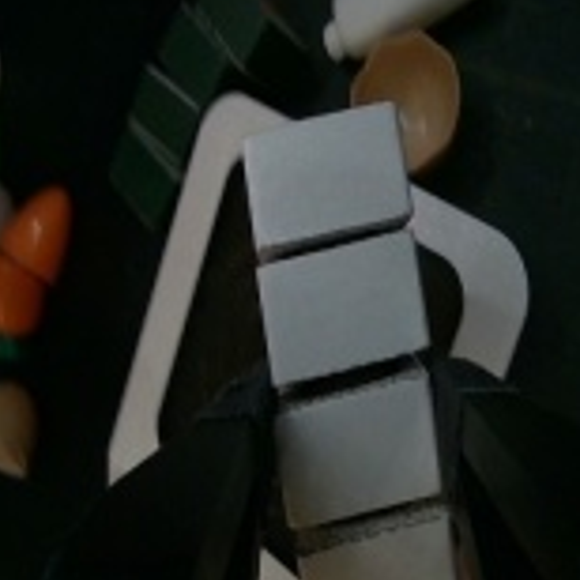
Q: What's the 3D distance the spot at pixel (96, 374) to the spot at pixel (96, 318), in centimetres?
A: 2.4 centimetres
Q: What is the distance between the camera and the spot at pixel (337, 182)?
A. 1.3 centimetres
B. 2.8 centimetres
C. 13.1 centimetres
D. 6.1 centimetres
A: C.
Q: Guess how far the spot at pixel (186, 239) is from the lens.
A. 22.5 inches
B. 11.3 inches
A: B.
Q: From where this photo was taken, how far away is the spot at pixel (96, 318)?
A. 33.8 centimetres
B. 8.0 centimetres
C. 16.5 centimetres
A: A.
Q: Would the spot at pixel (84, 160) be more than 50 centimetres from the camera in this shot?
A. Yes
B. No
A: B.
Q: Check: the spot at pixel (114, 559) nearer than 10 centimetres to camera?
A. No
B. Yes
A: B.
